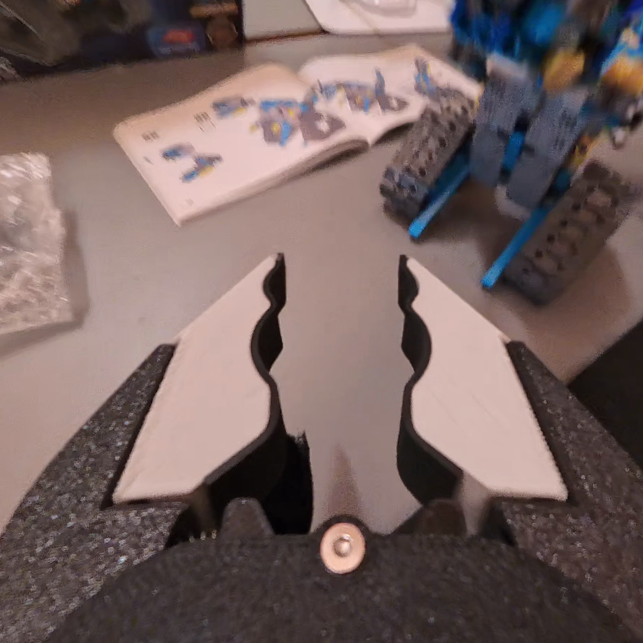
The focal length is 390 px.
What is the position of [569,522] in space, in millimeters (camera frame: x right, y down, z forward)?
(38, 30, 58)

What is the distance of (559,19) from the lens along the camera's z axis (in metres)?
0.099

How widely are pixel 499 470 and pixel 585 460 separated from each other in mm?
16

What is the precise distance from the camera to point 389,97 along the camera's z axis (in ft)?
1.235

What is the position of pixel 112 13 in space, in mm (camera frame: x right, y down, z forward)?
(-188, -282, 350)

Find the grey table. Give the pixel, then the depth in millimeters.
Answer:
(137, 291), 264 millimeters

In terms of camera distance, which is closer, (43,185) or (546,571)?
(546,571)

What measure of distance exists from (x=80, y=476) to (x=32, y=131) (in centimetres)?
38.3

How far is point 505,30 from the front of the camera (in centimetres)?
10.7

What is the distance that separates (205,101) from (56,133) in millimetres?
126

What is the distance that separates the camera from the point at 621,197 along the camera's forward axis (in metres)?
0.220

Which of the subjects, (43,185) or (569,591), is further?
(43,185)

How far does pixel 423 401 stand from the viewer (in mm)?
78

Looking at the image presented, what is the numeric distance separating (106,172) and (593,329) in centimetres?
39.0

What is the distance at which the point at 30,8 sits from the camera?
325mm

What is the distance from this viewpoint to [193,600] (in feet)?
0.165

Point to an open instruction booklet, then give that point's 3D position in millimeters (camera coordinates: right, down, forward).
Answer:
(285,128), at (-29, -173, 335)

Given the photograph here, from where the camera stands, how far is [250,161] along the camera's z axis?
0.323 meters
